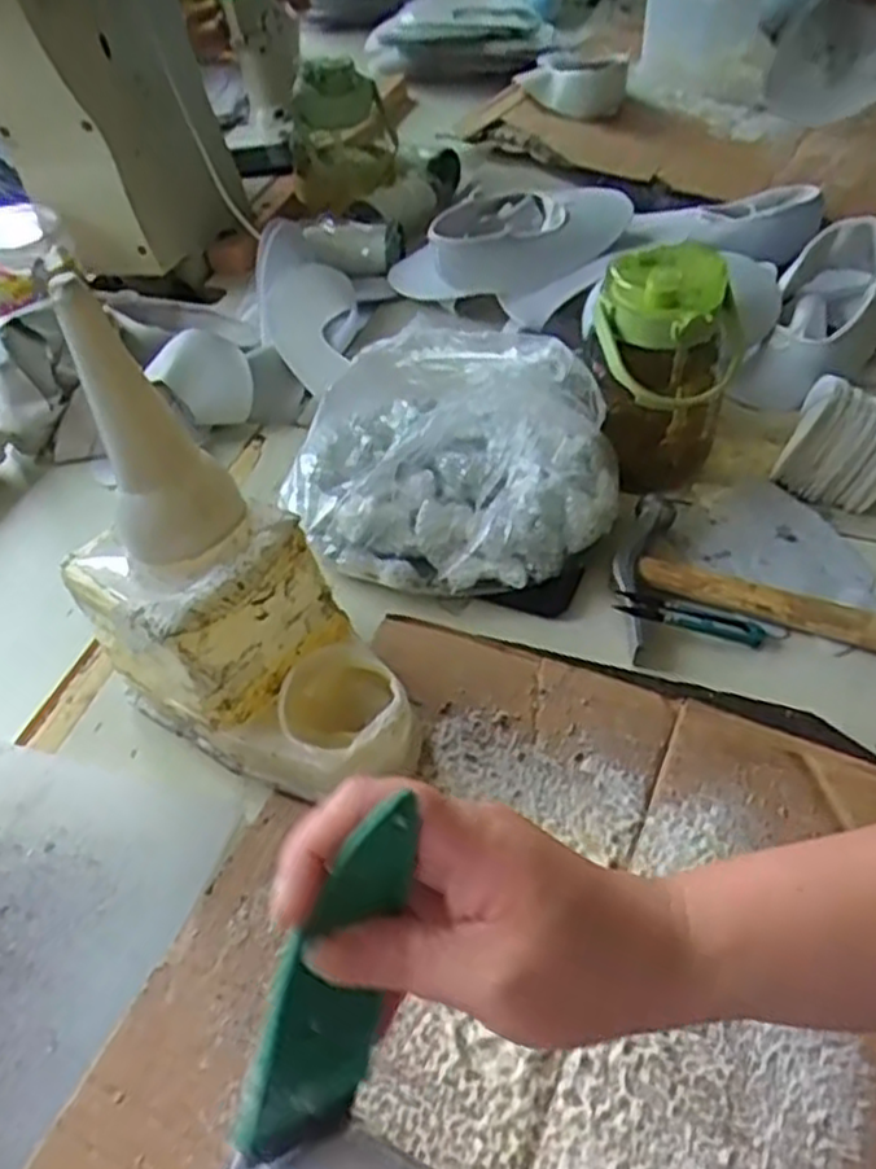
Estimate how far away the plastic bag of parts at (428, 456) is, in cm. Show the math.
Edge pixels: (281, 486), (618, 486)
Actual span: about 24.2 cm
Apparent span = 618 - 281 = 337 px
Focal length: about 930 px
Distance from the camera = focal length * actual span / apparent span = 930 * 24.2 / 337 = 66.8 cm
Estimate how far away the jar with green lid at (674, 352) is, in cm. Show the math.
Edge pixels: (631, 250), (686, 483)
Actual span: about 18.2 cm
Apparent span = sqrt((686 - 631)^2 + (483 - 250)^2) = 239 px
Distance from the camera = focal length * actual span / apparent span = 930 * 18.2 / 239 = 70.8 cm
